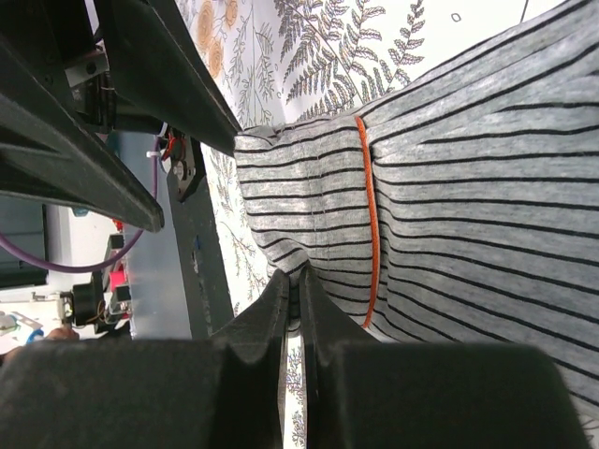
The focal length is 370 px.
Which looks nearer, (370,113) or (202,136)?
(370,113)

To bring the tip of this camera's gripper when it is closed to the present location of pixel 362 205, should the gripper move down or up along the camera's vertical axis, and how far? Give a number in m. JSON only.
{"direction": "up", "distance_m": 0.028}

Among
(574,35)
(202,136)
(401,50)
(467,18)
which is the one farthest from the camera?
(202,136)

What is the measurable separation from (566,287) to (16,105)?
158mm

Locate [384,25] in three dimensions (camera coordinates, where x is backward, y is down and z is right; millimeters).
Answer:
(-145, -81, 34)

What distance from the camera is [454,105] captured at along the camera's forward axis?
0.366ft

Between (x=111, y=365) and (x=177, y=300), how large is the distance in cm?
41.8

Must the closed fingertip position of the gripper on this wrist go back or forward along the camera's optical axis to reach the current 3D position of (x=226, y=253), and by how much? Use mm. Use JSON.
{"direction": "forward", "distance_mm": 142}

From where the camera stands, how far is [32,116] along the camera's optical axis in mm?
107

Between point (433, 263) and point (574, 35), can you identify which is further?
point (433, 263)

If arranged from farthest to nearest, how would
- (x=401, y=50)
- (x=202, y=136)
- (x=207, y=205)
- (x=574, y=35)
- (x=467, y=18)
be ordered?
(x=207, y=205), (x=202, y=136), (x=401, y=50), (x=467, y=18), (x=574, y=35)

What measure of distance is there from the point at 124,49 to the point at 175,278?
1.024ft

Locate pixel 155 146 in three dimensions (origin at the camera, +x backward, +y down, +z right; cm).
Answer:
(-47.0, -10.6, -18.5)

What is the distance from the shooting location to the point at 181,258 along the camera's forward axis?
402 mm

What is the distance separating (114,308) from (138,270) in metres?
0.20

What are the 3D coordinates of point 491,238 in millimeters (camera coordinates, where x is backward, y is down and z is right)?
(-107, 3, 56)

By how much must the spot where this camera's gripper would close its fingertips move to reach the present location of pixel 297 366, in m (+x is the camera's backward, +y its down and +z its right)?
(-0.063, 0.060, 0.000)

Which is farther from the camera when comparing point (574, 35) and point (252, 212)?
point (252, 212)

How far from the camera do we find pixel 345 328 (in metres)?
0.09

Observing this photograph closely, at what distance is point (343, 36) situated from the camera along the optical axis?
16.5cm

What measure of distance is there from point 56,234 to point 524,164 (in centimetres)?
243.0

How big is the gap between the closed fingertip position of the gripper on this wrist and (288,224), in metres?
0.02

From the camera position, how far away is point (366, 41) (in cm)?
15.4

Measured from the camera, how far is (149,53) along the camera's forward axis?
0.15 meters

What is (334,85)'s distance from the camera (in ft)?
0.56

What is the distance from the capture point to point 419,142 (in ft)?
0.39

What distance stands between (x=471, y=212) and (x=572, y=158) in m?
0.03
